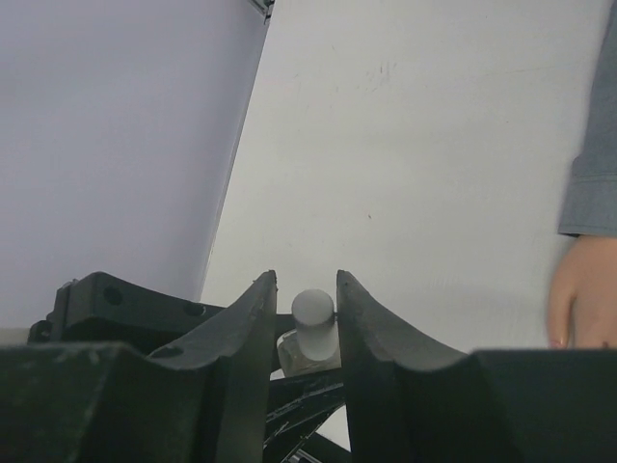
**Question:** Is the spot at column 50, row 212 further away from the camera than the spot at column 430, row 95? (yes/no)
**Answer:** yes

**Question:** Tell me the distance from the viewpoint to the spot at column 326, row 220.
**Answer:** About 513 millimetres.

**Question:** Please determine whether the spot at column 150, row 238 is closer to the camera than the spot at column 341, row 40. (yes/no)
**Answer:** no

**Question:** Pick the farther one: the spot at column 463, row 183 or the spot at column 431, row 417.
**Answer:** The spot at column 463, row 183 is further away.

